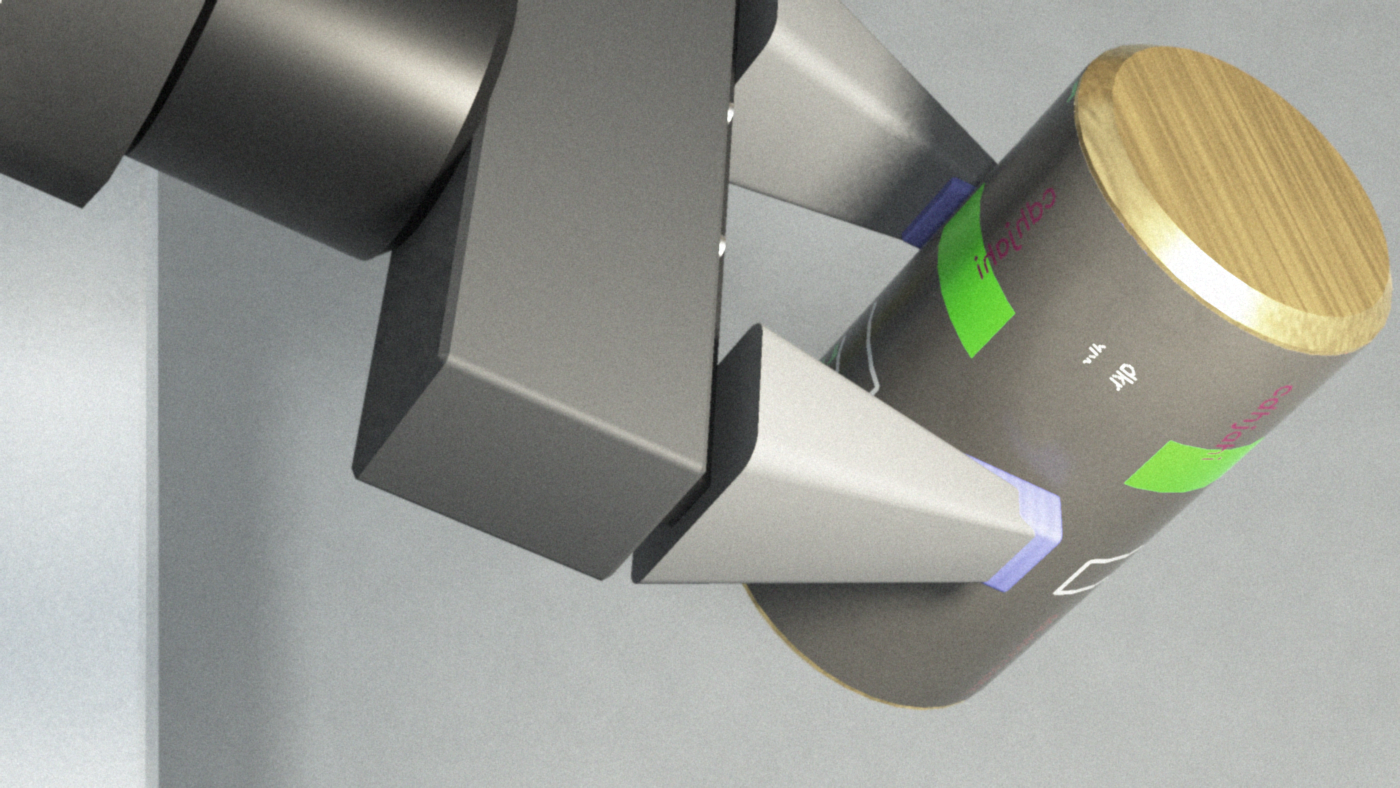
the spot at pixel (918, 369) vs the spot at pixel (548, 445), which is further away
=> spot at pixel (918, 369)
Determine the distance from the spot at pixel (918, 369) to the can located at (1100, 345). Use cm. Number only.
=> 3.8
Check which of the spot at pixel (1036, 721) and the spot at pixel (923, 341) is farther from the camera.
=> spot at pixel (1036, 721)
Can you tell how far the can located at (1100, 345) is from the camera? Use cm. Number only.
=> 44.8
Looking at this photo, what's the depth of the spot at pixel (1151, 391)? Use cm. Number only.
=> 45.0
Estimate how far from the lens the spot at pixel (991, 68) is. Use cm. Number only.
=> 174.5
i need the depth for the spot at pixel (862, 655)
Use cm. Number only.
=> 50.3
